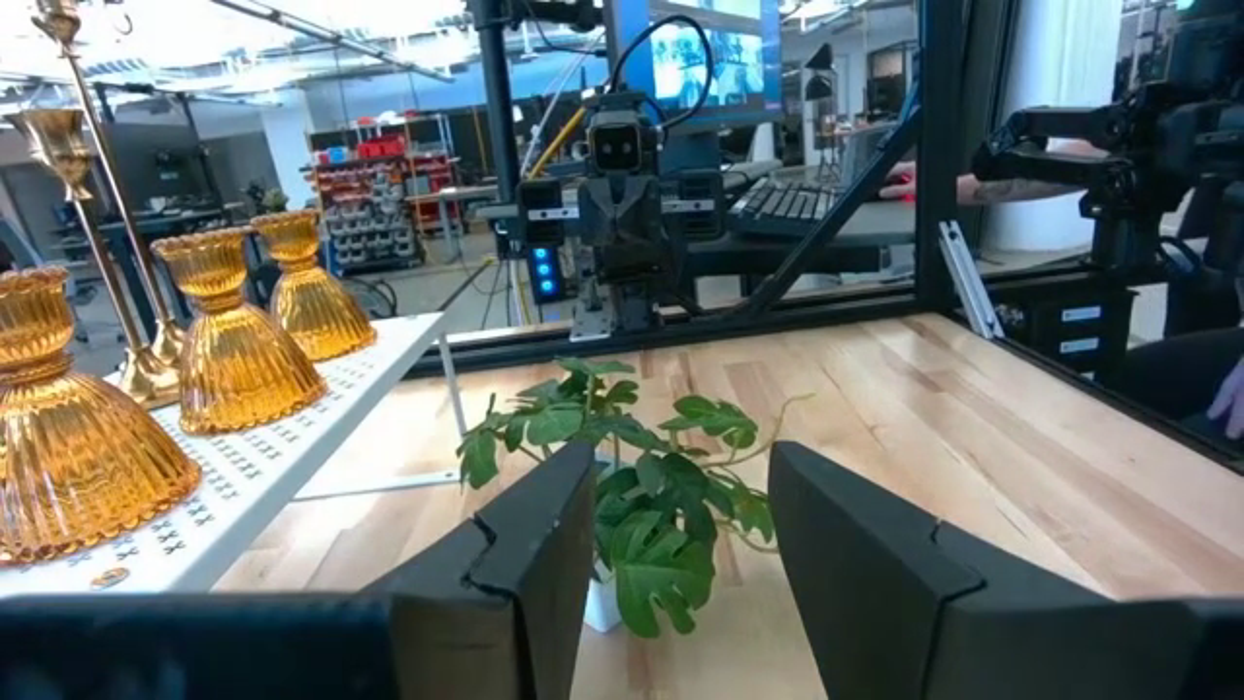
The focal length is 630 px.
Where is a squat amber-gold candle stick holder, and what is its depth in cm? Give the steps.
Location: (253, 380)
Edge pixels: (224, 229), (256, 425)
Span in the image = √((256 − 224)² + (425 − 229)²) = 199 px
True span ≈ 9.7 cm
Depth = focal length × true span ÷ span in the image = 630 × 9.7 ÷ 199 = 30.7 cm
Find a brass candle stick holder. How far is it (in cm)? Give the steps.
Location: (313, 308)
Edge pixels: (269, 216), (339, 355)
Span in the image = √((339 − 269)² + (355 − 216)²) = 156 px
True span ≈ 9.4 cm
Depth = focal length × true span ÷ span in the image = 630 × 9.4 ÷ 156 = 38.0 cm
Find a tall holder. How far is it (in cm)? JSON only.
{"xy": [63, 32], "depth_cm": 39.2}
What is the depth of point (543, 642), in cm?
6.9
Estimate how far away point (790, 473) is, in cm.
9.6
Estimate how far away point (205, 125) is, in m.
3.761
